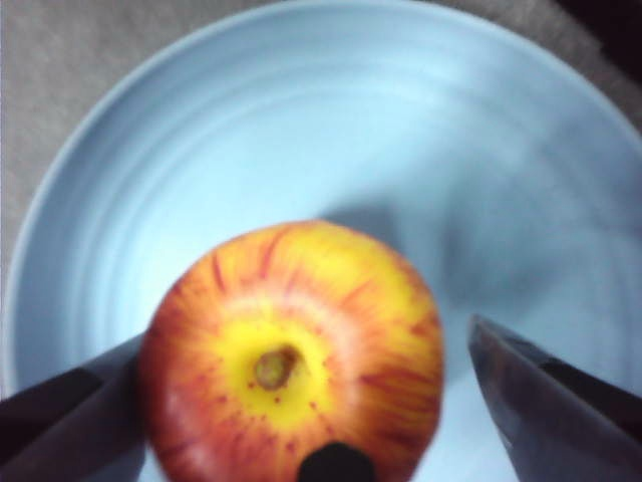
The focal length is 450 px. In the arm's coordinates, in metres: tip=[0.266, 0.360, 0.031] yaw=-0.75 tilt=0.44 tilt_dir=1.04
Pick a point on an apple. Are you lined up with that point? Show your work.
Apple: at (295, 341)
Going straight down, the gripper lands at: (328, 327)
Error right in the image ~ -0.002 m
Error up in the image ~ 0.004 m
Image right, in the arm's axes = (cos(yaw), sin(yaw)) = (cos(-0.75), sin(-0.75)) = (0.732, -0.682)
Image up, in the arm's axes = (-sin(yaw), cos(yaw)) = (0.682, 0.732)
Move = error right * image right + error up * image up = -0.002 * (0.732, -0.682) + 0.004 * (0.682, 0.732) = (0.001, 0.004) m
Target = tip + move = (0.266, 0.360) + (0.001, 0.004) = (0.267, 0.364) m
Length of the move = sqrt(0.001**2 + 0.004**2) = 0.004 m
Lined up (within 0.02 m)? 0.004 < 0.02, so yes
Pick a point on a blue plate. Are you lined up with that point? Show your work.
Blue plate: at (408, 123)
Going straight down, the gripper lands at: (328, 327)
Error right in the image ~ 0.023 m
Error up in the image ~ 0.064 m
Image right, in the arm's axes = (cos(yaw), sin(yaw)) = (cos(-0.75), sin(-0.75)) = (0.732, -0.682)
Image up, in the arm's axes = (-sin(yaw), cos(yaw)) = (0.682, 0.732)
Move = error right * image right + error up * image up = 0.023 * (0.732, -0.682) + 0.064 * (0.682, 0.732) = (0.060, 0.031) m
Target = tip + move = (0.266, 0.360) + (0.060, 0.031) = (0.326, 0.391) m
Length of the move = sqrt(0.060**2 + 0.031**2) = 0.068 m
Lined up (within 0.02 m)? 0.068 >= 0.02, so no
